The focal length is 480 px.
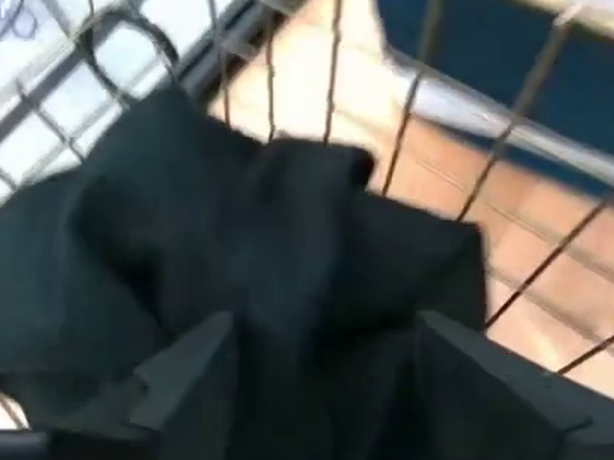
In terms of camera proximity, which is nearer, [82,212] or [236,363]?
[236,363]

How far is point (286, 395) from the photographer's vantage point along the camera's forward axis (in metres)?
0.116

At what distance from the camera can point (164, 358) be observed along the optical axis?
78 millimetres

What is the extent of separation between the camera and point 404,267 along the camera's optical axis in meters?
0.129

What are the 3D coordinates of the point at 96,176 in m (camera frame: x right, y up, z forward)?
(-0.059, 0.015, 0.131)

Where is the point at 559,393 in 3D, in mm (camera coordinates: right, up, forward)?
(35, -23, 69)

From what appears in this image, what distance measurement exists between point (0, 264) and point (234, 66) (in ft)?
0.543

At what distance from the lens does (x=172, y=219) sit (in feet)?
0.422

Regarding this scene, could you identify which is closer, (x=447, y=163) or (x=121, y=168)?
(x=121, y=168)

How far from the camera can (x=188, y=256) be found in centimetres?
12.5

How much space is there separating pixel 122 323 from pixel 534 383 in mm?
96

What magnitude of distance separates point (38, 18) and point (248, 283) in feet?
5.939

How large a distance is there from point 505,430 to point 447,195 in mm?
154

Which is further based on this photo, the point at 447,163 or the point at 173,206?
the point at 447,163

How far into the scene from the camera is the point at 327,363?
12.6 cm

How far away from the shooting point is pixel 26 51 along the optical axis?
1.487 m

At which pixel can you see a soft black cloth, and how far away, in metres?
(213,253), 0.125 metres

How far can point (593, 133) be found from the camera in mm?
181
